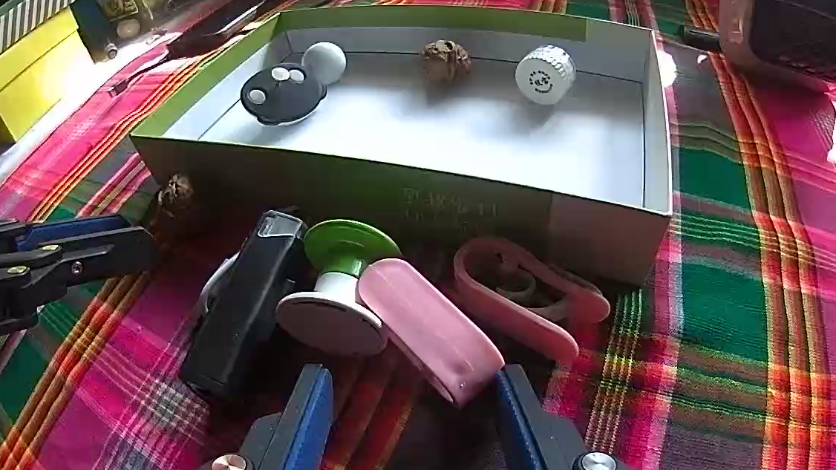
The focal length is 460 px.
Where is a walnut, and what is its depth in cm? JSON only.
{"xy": [446, 61], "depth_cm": 21.8}
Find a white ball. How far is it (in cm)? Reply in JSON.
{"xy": [322, 61], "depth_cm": 24.3}
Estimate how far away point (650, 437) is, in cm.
11.3
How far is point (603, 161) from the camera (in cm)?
18.4
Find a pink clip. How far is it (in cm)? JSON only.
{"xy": [504, 305], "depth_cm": 12.9}
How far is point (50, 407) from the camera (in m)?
0.14
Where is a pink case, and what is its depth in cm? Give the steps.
Location: (442, 342)
Edges: (370, 264), (483, 387)
Apparent size = sqrt((483 - 370)**2 + (387 - 264)**2) = 167 px
Real size ~ 4.7 cm
Depth = focal length * real size / apparent size = 460 * 4.7 / 167 = 12.9 cm
